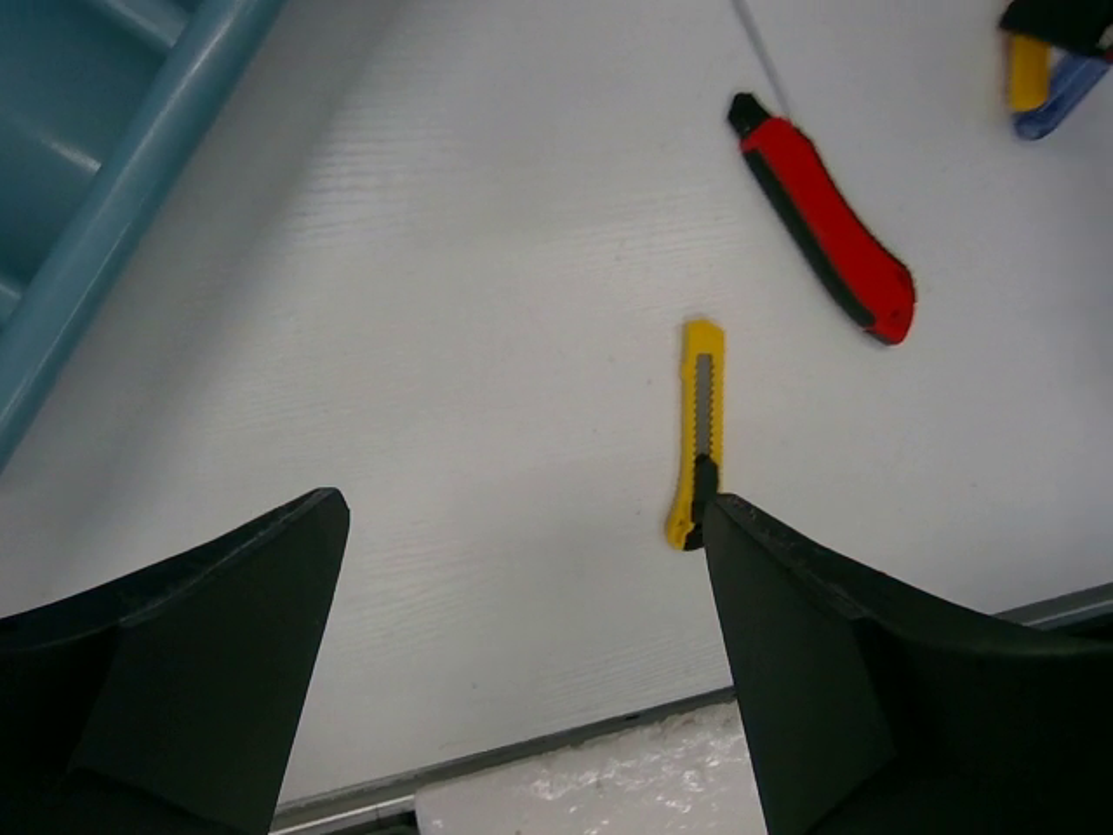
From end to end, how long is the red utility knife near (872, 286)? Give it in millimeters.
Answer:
about 157 mm
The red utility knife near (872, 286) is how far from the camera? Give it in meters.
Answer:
about 0.364 m
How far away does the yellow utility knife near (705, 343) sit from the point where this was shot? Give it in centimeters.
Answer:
about 36.3 cm
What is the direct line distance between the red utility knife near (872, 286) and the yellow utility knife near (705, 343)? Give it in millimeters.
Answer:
about 96 mm
